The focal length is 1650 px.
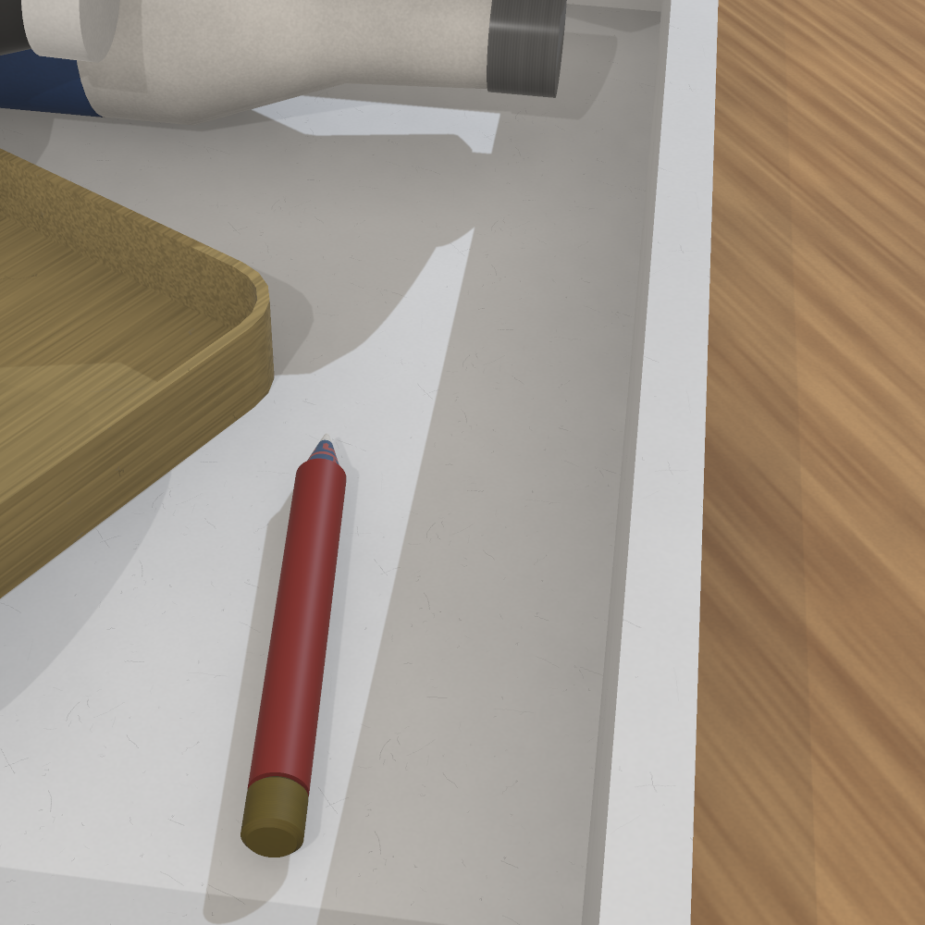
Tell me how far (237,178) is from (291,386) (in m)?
0.09

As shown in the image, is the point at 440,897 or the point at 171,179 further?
the point at 171,179

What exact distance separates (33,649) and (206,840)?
0.05 meters

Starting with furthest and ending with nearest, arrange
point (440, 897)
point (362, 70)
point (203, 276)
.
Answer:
1. point (362, 70)
2. point (203, 276)
3. point (440, 897)

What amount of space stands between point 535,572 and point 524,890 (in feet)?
0.23

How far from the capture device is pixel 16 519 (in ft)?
0.98

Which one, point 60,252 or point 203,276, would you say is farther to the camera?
point 60,252

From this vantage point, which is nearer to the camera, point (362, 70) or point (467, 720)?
point (467, 720)

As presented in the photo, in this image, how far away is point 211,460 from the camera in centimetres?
33.6

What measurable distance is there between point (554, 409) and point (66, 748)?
0.13m

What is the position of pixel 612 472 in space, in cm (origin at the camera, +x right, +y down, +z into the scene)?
(3.1, 0.2, 33.7)

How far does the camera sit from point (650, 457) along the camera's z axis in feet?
0.76

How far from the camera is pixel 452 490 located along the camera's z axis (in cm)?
33.1

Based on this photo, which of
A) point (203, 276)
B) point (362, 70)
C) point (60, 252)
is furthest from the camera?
point (362, 70)

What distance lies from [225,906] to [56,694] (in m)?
0.05

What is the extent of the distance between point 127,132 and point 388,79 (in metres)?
0.07

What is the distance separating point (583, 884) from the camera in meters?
0.26

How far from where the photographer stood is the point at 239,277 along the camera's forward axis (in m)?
0.35

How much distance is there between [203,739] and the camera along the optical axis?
0.28 metres

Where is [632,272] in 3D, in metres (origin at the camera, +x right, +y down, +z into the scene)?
(0.040, -0.045, 0.390)

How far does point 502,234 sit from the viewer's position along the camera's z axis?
401 mm

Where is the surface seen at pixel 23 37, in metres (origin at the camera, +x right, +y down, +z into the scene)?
(-0.098, -0.095, 0.370)

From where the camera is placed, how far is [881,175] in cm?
43.2
